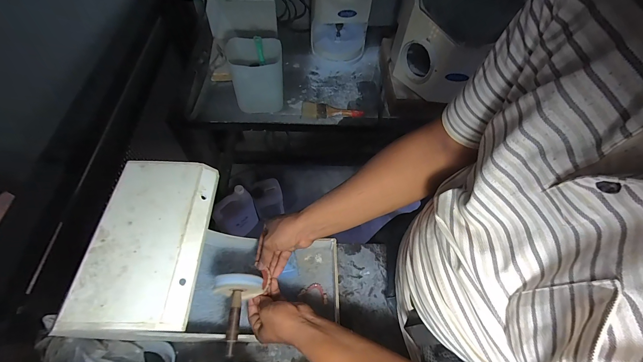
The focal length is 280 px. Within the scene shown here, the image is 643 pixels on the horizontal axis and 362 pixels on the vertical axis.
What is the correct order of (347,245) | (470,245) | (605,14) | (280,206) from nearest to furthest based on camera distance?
(605,14) → (470,245) → (347,245) → (280,206)

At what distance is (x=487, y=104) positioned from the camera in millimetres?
314

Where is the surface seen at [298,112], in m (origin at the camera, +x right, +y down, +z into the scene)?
(-0.076, -0.224, 0.903)

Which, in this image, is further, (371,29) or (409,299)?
(371,29)

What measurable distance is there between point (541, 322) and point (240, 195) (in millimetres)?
1101

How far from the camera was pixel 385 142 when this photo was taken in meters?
1.473

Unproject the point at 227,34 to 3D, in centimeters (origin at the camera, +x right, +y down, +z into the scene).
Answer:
(-35.7, -55.6, 104.9)

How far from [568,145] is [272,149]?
1556 mm

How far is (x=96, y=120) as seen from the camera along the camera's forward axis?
629 millimetres

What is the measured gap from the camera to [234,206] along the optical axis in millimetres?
1178

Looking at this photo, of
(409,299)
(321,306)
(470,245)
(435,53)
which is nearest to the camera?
(470,245)

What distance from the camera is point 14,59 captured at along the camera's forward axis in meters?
0.832

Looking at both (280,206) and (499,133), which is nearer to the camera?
(499,133)

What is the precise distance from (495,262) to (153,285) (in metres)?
0.333

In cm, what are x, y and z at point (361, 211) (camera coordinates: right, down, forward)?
(6.5, 4.9, 44.9)

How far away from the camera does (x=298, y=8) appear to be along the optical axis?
3.665 ft

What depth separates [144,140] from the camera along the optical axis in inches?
29.40

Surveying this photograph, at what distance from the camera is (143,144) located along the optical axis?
0.742 metres

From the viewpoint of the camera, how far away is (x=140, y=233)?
0.997ft

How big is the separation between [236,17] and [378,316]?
3.323ft

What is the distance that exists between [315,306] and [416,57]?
2.596ft

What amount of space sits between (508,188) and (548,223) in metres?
0.041

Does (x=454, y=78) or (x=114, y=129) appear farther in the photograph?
(x=454, y=78)
